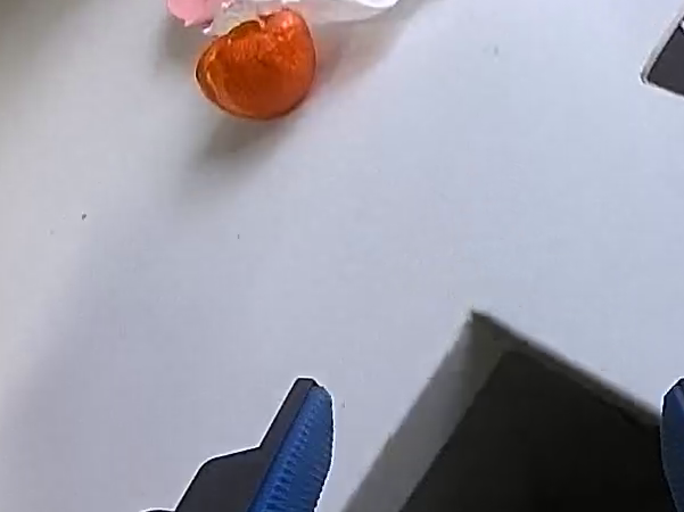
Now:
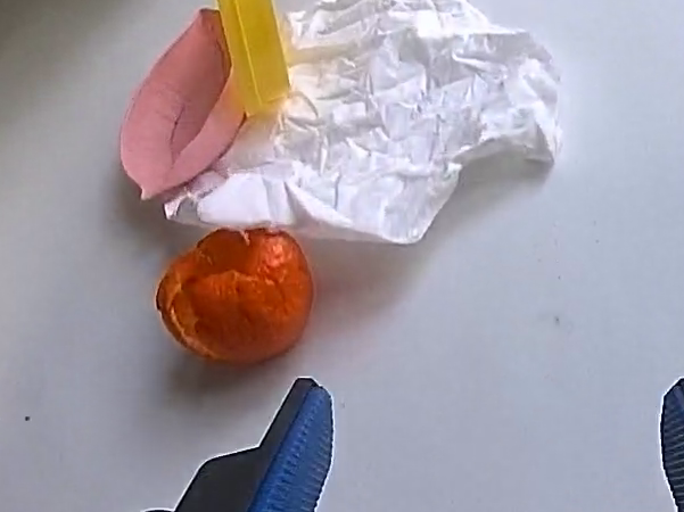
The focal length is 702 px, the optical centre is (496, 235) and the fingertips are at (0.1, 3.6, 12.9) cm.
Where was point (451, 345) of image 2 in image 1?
[418, 77]
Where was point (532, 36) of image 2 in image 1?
out of view
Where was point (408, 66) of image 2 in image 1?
out of view
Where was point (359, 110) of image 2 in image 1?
out of view
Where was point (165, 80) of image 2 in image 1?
out of view
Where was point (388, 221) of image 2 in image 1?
out of view
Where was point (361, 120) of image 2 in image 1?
out of view
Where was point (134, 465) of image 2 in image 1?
[176, 219]
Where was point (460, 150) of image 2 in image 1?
out of view
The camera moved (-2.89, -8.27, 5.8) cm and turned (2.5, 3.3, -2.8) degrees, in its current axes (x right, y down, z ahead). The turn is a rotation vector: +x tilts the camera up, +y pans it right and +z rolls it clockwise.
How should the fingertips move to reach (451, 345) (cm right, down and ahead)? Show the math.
Same point in image 1: (418, 77)
Lens distortion: small
With the camera's turn undone = (418, 77) rotated by (-2.5, -3.3, 2.8) degrees = (385, 103)
Disparity in y = 103 − 345 = -242 px
Pixels from centre = 103 − 235 = -132 px
Depth = (focal length × move down − pixels from centre × move ahead) ÷ disparity = (702 × (-8.27) − (-132) × 5.8) ÷ (-242) = (-5805.54 − (-765.6)) ÷ (-242) = -5039.94 ÷ (-242) = 20.8 cm
Right of the camera = (x − centre x) × depth ÷ focal length = (451 − 496) × 20.8 ÷ 702 = -1.3 cm
Down from the camera = (y − centre y) × depth ÷ focal length = (345 − 235) × 20.8 ÷ 702 = 3.3 cm
From the fingertips = (right, down, depth) − fingertips = (-1.3, 3.3, 20.8) − (0.1, 3.6, 12.9) = (-1.4, -0.3, 7.9) cm
Between the fingers? no
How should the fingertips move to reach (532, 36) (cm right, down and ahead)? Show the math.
Same point in image 1: out of view, so can't triangulate
Depth ≈ 24.5 cm
Right of the camera ≈ 1.3 cm
Down from the camera ≈ -7.1 cm
From the fingertips = (right, down, depth) − fingertips = (1.3, -7.1, 24.5) − (0.1, 3.6, 12.9) = (1.2, -10.7, 11.6) cm
Between the fingers? no
